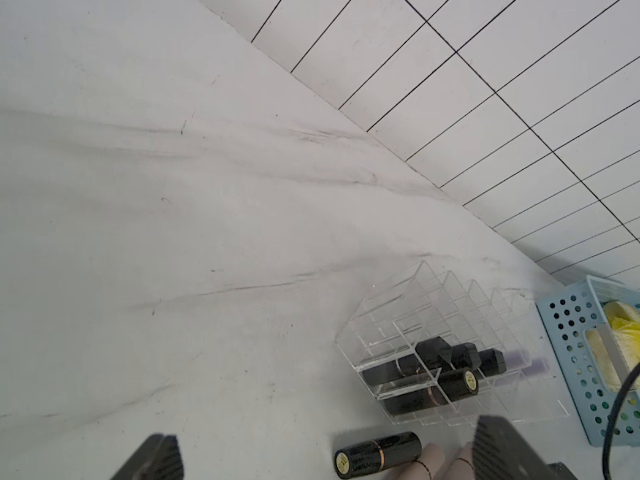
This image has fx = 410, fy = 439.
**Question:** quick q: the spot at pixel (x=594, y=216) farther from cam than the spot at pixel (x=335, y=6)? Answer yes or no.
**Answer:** yes

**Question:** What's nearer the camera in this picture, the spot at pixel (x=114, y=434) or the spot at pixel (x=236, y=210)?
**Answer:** the spot at pixel (x=114, y=434)

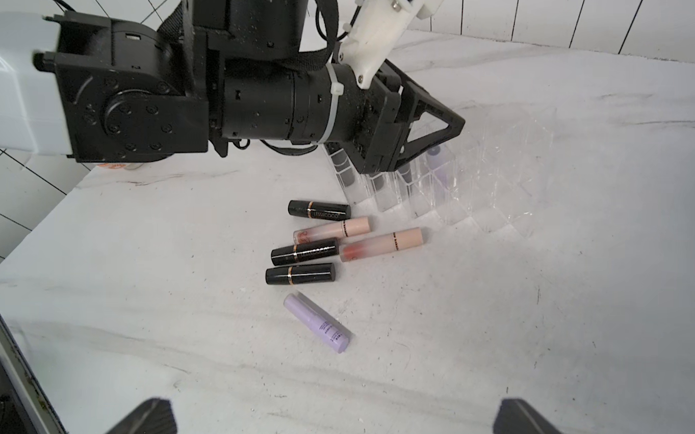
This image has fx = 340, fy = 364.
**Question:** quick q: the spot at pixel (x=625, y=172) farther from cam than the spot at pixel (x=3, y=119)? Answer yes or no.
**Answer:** yes

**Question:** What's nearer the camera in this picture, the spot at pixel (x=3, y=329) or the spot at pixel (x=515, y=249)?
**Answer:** the spot at pixel (x=515, y=249)

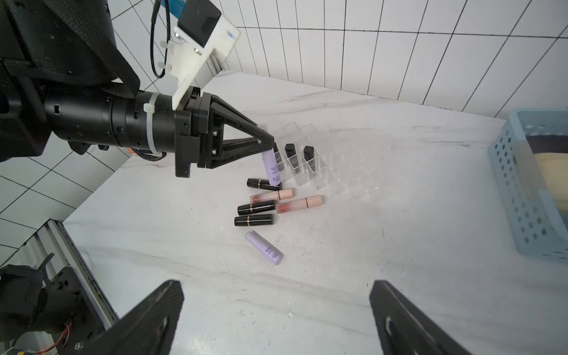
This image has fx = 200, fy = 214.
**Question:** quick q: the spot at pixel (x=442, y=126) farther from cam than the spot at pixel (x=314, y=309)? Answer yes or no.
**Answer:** yes

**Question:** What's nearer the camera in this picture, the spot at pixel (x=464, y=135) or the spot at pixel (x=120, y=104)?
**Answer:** the spot at pixel (x=120, y=104)

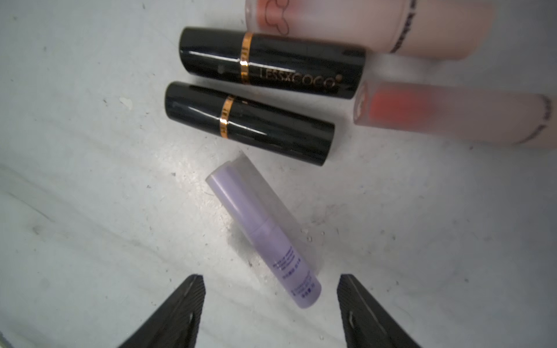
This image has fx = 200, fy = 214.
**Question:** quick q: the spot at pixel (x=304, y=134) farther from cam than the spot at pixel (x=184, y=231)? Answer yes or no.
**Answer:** no

